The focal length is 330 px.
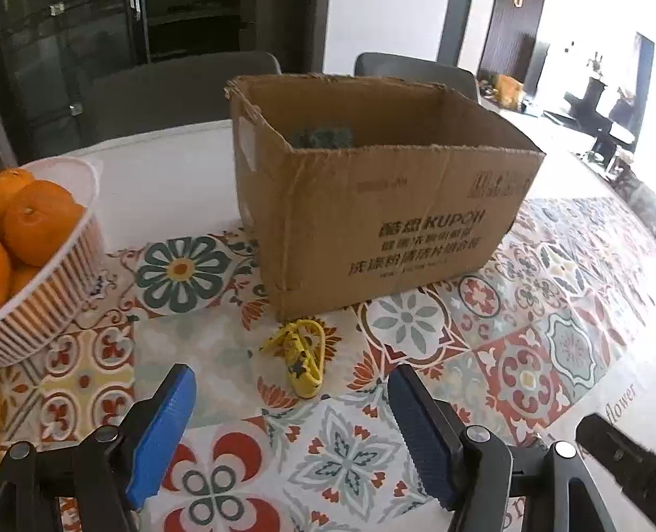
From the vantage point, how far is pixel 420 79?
650 millimetres

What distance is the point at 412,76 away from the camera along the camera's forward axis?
2.106 feet

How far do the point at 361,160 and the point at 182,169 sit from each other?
1.057ft

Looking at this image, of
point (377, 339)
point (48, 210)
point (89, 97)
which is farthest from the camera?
point (89, 97)

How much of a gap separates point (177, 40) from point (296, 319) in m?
3.150

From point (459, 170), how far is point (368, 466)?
0.205m

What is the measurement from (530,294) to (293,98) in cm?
32.1

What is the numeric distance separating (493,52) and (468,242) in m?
2.939

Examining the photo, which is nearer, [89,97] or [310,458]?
[310,458]

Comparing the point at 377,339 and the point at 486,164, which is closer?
the point at 486,164

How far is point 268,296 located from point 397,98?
0.233m

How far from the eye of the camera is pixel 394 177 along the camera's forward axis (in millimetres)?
181

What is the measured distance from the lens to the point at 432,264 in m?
0.275

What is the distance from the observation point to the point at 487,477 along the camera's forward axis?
2.29 inches

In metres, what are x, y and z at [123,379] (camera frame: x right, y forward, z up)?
(-0.154, 0.204, -0.086)

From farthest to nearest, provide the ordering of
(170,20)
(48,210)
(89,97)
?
1. (170,20)
2. (89,97)
3. (48,210)

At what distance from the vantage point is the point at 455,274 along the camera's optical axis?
1.026 feet

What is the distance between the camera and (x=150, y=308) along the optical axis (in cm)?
25.0

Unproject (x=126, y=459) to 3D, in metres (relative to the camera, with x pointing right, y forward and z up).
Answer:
(-0.048, 0.059, -0.048)

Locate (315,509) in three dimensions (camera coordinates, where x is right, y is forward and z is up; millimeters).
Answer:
(-3, 168, -155)

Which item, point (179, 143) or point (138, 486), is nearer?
point (138, 486)

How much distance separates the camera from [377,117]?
1.010ft

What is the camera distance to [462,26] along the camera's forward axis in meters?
2.186
